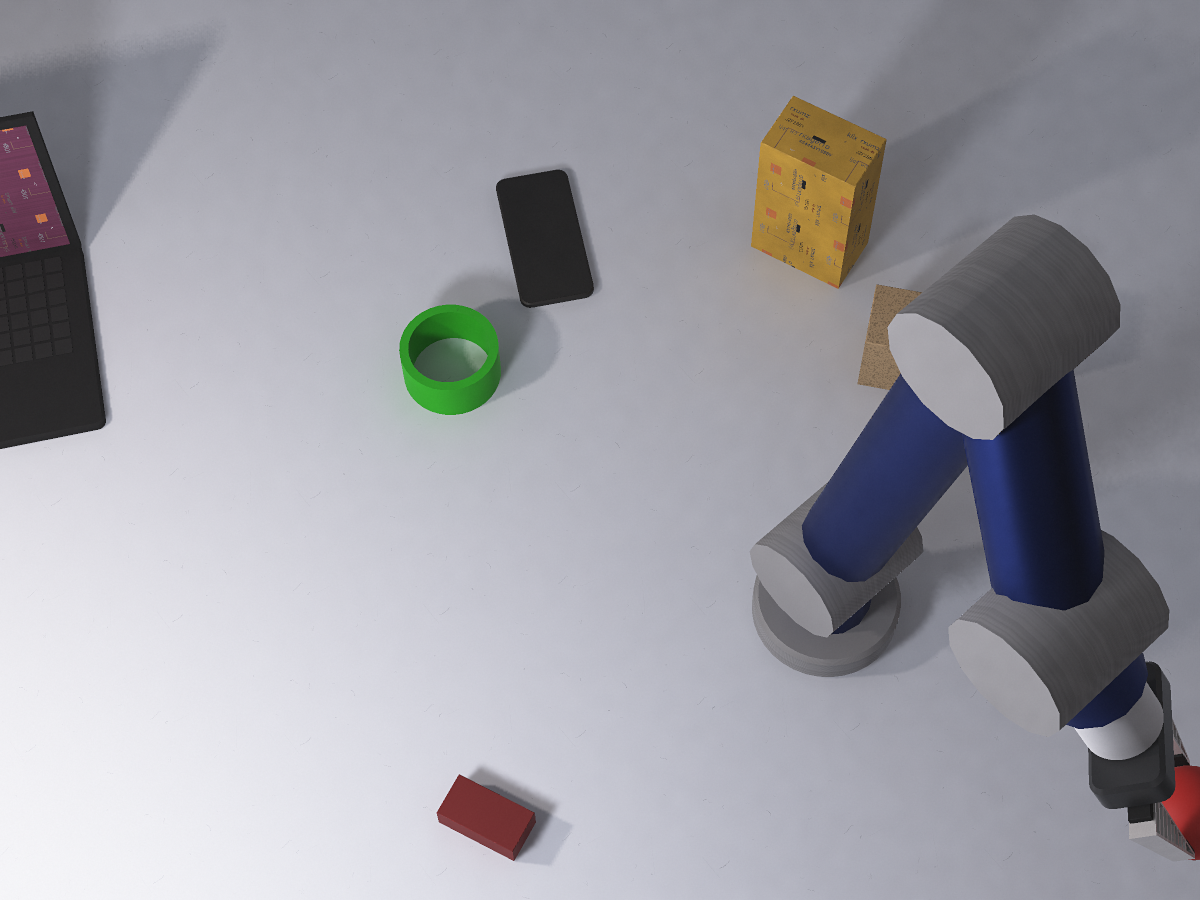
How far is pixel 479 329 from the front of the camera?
2.054 metres

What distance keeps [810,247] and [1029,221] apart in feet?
2.332

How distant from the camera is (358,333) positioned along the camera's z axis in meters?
2.094

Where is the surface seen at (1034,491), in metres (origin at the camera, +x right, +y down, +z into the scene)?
(0.277, 0.026, 1.383)

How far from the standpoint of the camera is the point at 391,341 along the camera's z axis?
2089 millimetres

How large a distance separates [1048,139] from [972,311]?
3.010 feet

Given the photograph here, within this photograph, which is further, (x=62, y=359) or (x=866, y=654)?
(x=62, y=359)

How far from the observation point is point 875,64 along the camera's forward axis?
223.7 cm

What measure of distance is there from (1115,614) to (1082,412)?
65.3 centimetres

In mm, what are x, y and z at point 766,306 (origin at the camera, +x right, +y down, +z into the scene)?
(161, -139, 2103)

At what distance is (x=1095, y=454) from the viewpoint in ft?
6.643

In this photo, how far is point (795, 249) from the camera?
2.095m

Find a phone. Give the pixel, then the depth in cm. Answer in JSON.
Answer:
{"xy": [544, 238], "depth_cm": 213.2}

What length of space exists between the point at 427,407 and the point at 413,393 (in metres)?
0.019

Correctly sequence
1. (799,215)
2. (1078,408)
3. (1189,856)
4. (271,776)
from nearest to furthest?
1. (1078,408)
2. (1189,856)
3. (271,776)
4. (799,215)

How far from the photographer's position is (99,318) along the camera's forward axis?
82.87 inches

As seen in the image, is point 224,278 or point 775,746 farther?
point 224,278

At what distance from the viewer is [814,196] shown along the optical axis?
78.90 inches
